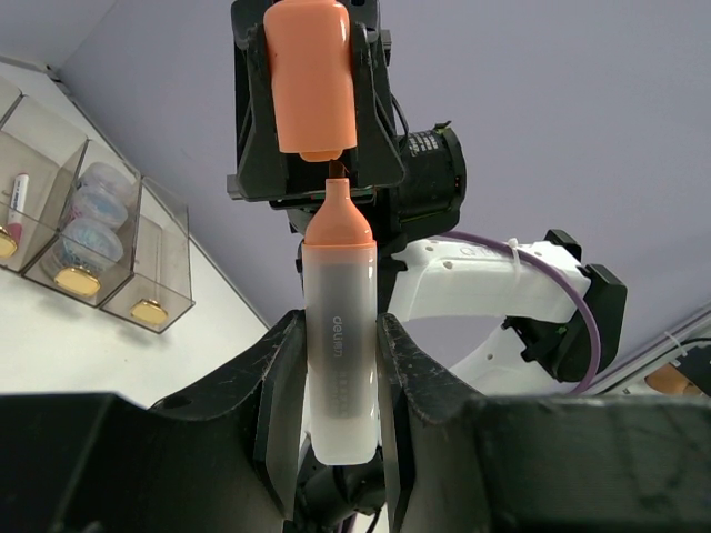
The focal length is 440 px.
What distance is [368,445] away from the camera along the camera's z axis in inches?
6.05

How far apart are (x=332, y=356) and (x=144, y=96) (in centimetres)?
78.3

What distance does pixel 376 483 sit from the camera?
47.8 cm

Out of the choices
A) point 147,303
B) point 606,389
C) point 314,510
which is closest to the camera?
point 147,303

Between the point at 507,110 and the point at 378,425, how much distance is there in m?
0.643

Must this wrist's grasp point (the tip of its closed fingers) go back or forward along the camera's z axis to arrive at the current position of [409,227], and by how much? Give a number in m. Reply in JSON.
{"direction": "forward", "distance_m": 0.162}

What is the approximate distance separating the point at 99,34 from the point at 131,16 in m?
0.069

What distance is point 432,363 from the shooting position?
0.096m

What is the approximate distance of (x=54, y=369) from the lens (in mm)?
391

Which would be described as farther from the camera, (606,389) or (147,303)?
(606,389)

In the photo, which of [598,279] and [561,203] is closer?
[598,279]

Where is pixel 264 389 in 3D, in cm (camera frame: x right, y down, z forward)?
(-1.8, 2.2, 8.3)

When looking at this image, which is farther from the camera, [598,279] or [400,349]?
[598,279]

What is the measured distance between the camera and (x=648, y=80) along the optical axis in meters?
0.636

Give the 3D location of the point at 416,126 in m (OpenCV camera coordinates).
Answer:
(0.092, -0.236, 0.698)

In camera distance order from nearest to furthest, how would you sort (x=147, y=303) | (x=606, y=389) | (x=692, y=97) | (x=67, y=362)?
(x=67, y=362)
(x=147, y=303)
(x=692, y=97)
(x=606, y=389)

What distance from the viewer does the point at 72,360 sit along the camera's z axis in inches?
16.20

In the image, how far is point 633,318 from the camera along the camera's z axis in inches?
28.06

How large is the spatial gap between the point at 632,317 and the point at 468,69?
1.585 ft

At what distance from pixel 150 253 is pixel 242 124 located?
1.579ft

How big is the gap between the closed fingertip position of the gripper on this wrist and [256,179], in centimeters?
6.8

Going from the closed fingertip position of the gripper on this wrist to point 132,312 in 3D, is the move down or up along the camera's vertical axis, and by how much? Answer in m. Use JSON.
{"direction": "down", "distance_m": 0.028}

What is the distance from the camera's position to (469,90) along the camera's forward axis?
676mm

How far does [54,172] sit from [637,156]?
83.0 centimetres

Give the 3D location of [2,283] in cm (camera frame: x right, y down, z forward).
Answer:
(-33.5, 1.0, 40.4)

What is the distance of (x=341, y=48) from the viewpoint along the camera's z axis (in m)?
0.119

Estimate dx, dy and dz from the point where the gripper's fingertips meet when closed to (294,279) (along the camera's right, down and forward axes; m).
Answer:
(-0.109, -0.004, 0.631)
